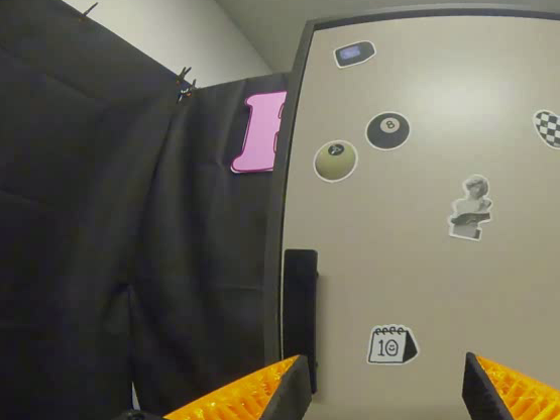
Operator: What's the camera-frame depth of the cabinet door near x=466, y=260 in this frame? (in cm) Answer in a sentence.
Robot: In camera coordinates, the cabinet door near x=466, y=260 has a depth of 22.3 cm.
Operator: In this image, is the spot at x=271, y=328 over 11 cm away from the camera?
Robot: Yes
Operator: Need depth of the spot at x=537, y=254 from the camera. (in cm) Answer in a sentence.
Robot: From the viewpoint of this photo, the spot at x=537, y=254 is 19.4 cm away.
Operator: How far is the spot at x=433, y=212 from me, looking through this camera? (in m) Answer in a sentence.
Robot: In camera coordinates, the spot at x=433, y=212 has a depth of 0.246 m.
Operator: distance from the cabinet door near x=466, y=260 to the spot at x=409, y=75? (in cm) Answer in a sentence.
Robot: distance from the cabinet door near x=466, y=260 to the spot at x=409, y=75 is roughly 22.2 cm
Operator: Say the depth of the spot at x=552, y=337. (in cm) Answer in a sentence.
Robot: The range from the camera to the spot at x=552, y=337 is 16.9 cm.
